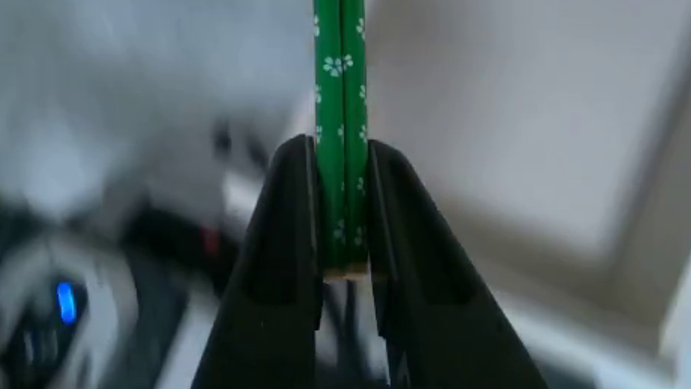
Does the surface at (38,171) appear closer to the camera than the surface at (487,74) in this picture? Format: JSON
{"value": false}

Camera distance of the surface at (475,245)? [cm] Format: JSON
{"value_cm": 56.7}

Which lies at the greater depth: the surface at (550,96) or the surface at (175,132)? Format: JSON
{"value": "surface at (175,132)"}

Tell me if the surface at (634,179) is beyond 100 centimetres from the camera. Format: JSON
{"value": false}

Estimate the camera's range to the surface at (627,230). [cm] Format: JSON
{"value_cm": 52.4}

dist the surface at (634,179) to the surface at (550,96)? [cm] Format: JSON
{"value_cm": 11.9}

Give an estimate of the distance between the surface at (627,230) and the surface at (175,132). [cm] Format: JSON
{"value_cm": 80.1}

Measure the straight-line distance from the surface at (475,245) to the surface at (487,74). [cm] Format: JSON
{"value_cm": 19.3}

